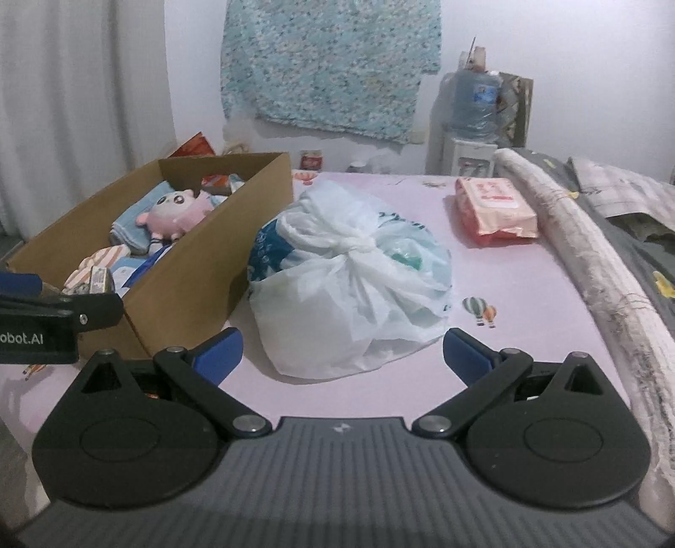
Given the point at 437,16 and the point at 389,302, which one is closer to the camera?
the point at 389,302

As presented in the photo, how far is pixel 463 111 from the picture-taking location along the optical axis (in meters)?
1.628

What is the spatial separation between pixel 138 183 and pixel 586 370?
0.652 m

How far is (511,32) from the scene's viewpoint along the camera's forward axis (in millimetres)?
1434

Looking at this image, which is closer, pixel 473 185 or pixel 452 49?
pixel 473 185

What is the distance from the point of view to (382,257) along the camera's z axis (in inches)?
11.53

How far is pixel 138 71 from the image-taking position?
120.7 cm

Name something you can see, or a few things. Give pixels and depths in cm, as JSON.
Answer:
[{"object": "pink tissue pack", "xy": [494, 206], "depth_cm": 46.6}, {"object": "pink bed sheet", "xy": [527, 295], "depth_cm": 35.1}, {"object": "knotted white plastic bag", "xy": [350, 286], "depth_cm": 28.1}]

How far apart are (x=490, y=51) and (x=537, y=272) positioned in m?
1.888

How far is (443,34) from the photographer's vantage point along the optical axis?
1526mm

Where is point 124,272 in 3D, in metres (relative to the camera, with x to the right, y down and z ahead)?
(-0.305, 0.021, 0.370)

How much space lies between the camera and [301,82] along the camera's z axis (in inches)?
70.00

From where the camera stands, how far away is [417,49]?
160.1 cm

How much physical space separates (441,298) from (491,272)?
0.477ft

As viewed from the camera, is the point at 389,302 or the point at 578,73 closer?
the point at 389,302

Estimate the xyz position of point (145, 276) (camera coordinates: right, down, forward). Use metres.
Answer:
(-0.155, 0.015, 0.216)

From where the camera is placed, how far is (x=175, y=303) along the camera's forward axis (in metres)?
0.251

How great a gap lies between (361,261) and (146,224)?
15.76 inches
